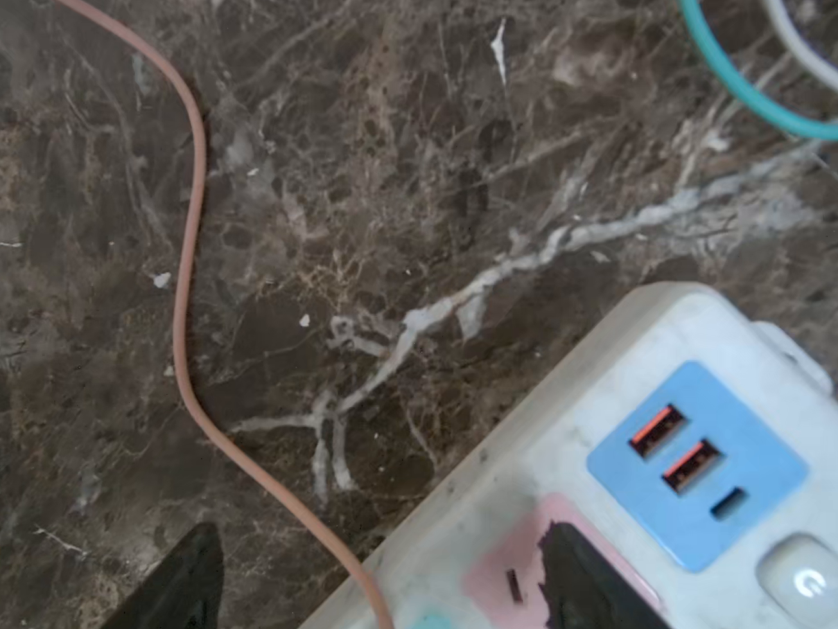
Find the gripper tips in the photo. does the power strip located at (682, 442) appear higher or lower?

Higher.

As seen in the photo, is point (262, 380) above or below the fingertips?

Above.

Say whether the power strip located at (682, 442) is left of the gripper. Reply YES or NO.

NO.

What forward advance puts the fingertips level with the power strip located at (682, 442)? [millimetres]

12 millimetres.

